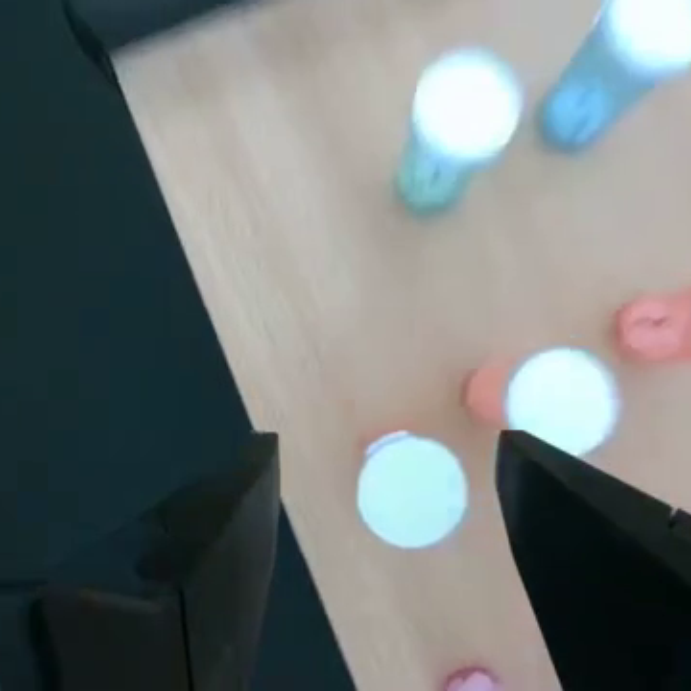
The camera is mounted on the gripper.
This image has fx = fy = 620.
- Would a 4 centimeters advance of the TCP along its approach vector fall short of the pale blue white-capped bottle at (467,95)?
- yes
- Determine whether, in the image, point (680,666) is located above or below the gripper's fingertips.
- In the image, point (680,666) is below the gripper's fingertips.
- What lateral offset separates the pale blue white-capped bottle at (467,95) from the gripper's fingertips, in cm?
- Best guess: 2.4 centimeters to the right.
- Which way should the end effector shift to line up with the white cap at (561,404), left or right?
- Pretty sure it's right.
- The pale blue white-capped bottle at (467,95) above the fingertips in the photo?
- Yes.
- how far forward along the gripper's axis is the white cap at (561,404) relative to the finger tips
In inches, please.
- 1.5 inches forward.
